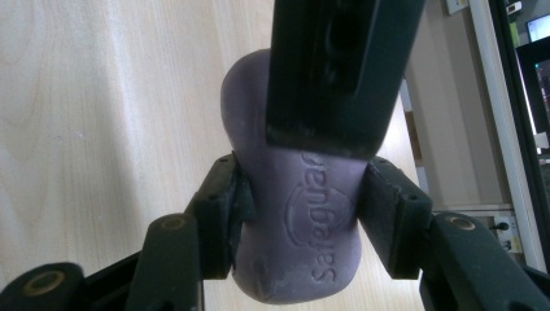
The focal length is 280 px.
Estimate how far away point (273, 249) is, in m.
0.084
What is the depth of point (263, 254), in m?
0.085
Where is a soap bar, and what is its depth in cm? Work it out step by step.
Location: (305, 220)
Edges: (249, 178), (364, 170)
Size in the image = √((364 - 249)² + (178 - 170)²) = 115 px
Actual size ≈ 3.4 cm
Depth = focal length · actual size / size in the image = 280 · 3.4 / 115 = 8.3 cm
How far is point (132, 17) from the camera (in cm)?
17.6
